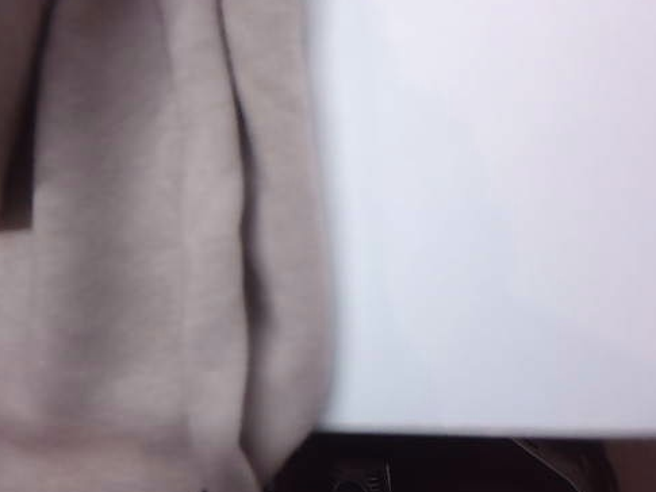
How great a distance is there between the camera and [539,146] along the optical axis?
0.082 m

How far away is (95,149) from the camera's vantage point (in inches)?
3.89

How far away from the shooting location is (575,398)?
0.084 meters

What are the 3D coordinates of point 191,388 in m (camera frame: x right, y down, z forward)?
(-0.022, 0.023, 0.097)

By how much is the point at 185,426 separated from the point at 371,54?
0.213 ft

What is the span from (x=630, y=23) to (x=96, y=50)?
7.6 centimetres

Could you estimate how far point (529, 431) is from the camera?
0.087 m

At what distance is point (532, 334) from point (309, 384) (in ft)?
0.111

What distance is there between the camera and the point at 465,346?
0.089 metres

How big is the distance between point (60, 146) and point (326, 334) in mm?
52

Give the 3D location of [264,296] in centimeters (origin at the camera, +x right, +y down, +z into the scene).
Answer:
(-1.0, 0.8, 9.6)

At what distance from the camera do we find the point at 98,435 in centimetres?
10.5

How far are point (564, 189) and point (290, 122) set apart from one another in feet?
0.133

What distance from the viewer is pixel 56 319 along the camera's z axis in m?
0.101

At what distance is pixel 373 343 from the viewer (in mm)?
95

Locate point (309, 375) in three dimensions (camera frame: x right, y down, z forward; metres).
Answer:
(-0.003, 0.020, 0.096)

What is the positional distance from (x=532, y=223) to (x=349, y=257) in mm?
27

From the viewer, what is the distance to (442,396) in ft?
0.301
